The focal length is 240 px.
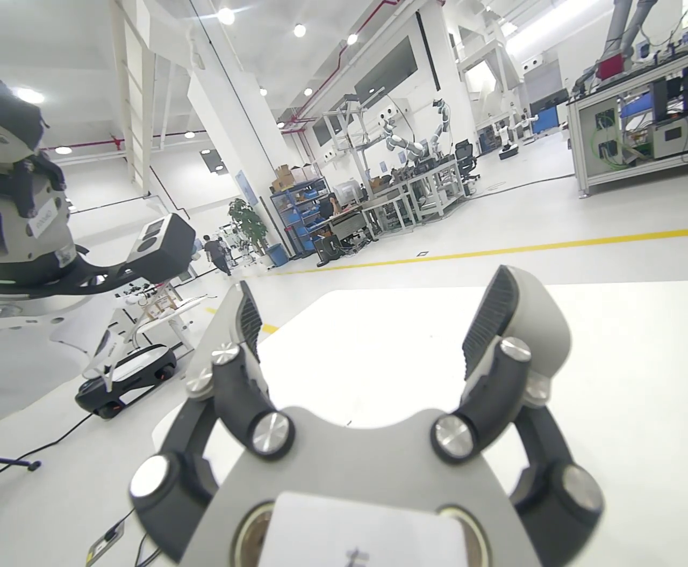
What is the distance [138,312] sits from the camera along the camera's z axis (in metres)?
2.483

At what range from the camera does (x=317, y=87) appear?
6.900 metres

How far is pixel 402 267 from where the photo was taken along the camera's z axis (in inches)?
108.61

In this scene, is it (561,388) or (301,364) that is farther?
(301,364)

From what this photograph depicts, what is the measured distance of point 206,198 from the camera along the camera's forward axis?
6.714 metres

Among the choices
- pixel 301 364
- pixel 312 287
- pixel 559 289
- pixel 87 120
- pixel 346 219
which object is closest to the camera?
pixel 559 289

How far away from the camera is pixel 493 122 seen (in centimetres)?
595.0

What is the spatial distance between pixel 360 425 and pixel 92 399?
294.9cm

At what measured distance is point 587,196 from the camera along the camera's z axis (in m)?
2.478

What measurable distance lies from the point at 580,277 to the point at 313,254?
481.2cm

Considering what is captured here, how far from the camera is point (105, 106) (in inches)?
214.06

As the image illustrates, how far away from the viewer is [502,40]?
545.7 cm

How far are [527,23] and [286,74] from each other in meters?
5.726

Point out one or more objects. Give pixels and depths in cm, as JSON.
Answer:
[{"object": "bare tabletop", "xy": [617, 322], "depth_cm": 32.8}]

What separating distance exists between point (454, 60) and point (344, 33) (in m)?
2.797

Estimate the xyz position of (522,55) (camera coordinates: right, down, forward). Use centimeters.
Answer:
(354.0, -473.4, 538.7)

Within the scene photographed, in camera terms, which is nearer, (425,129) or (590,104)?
(590,104)

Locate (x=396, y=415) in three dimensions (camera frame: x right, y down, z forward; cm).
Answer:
(4.4, 20.7, 32.9)
